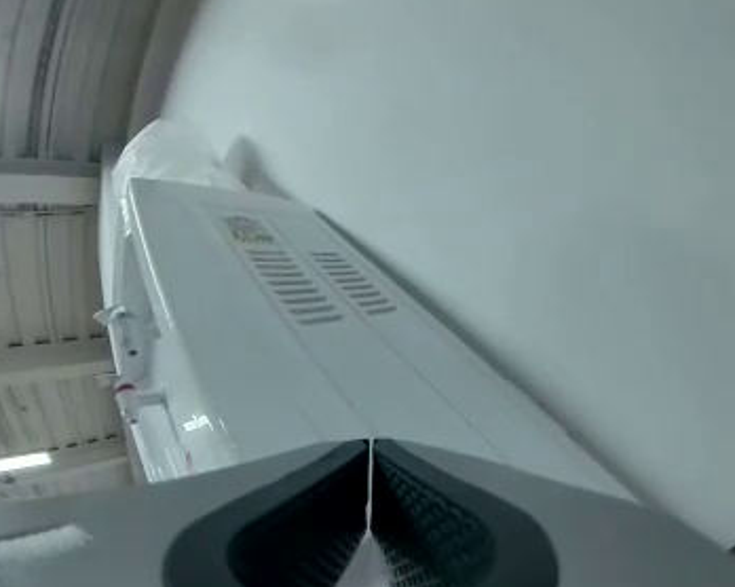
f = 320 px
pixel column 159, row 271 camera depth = 22cm
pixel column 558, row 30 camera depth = 26cm
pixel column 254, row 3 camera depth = 69cm
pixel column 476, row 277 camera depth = 34cm
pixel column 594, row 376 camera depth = 26cm
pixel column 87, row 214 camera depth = 184cm
